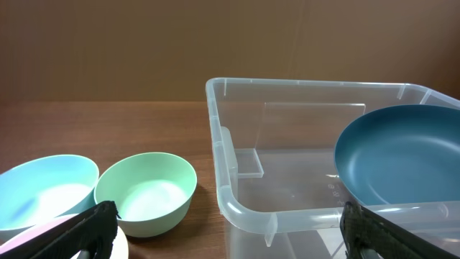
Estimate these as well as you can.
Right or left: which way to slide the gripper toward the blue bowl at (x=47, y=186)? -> left
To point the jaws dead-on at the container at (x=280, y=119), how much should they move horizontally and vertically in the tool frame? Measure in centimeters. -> right: 8.7, down: 9.0
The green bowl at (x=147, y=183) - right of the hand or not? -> Nope
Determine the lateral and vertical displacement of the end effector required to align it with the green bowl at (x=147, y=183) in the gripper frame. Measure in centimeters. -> left: 12.1, down: 14.6
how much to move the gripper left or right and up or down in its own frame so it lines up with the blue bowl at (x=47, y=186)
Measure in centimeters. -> left: 25.0, down: 13.5
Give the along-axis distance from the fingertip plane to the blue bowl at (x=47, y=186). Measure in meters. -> 0.177
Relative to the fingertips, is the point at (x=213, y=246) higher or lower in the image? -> Lower
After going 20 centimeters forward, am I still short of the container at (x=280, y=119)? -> Yep
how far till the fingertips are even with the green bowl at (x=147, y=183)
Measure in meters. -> 0.200
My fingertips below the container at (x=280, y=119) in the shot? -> Yep
